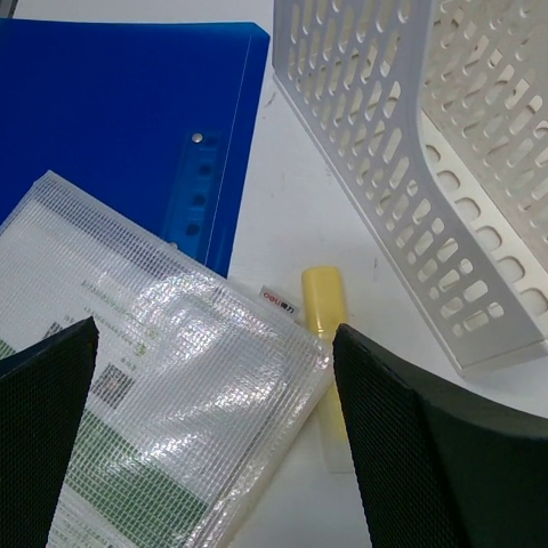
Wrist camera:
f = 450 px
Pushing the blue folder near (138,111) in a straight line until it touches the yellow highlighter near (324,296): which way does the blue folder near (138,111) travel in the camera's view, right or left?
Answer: right
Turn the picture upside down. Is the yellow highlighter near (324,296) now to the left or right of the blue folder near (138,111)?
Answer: left
